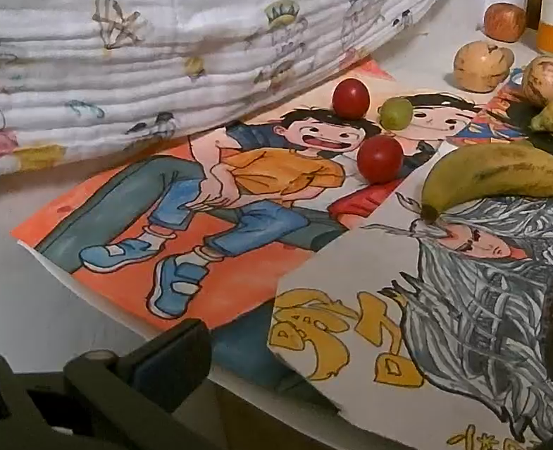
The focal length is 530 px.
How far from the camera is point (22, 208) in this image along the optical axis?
0.273m

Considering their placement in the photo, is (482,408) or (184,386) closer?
(184,386)

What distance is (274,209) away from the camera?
0.285 m

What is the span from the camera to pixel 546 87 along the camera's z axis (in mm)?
406

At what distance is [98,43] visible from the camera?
25.6cm

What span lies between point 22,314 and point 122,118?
0.132 m

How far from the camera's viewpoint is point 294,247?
0.826ft

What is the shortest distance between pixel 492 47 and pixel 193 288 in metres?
0.385

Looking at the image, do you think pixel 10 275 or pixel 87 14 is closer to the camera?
pixel 87 14

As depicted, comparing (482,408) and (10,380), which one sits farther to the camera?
(482,408)

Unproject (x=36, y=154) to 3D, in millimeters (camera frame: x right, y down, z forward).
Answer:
(-130, -35, 257)

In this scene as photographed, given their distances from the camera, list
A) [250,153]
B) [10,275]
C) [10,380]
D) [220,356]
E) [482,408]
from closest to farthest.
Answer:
[10,380] < [482,408] < [220,356] < [10,275] < [250,153]

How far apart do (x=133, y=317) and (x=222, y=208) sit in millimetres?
90

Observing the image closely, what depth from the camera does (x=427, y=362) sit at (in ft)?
0.569

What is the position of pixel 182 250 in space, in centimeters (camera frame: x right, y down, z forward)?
(-4.5, 1.2, 25.0)

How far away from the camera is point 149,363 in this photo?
10.8 cm

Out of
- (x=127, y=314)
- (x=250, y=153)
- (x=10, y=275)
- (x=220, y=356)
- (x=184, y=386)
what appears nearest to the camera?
(x=184, y=386)

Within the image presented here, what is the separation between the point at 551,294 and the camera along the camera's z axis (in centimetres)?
20.7

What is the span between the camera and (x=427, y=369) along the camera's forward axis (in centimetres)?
17.0

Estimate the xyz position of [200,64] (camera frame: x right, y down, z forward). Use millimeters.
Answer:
(-50, -99, 316)

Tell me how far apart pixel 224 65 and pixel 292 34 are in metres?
0.066

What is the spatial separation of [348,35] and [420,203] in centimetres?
20.6

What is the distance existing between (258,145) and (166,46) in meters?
0.102
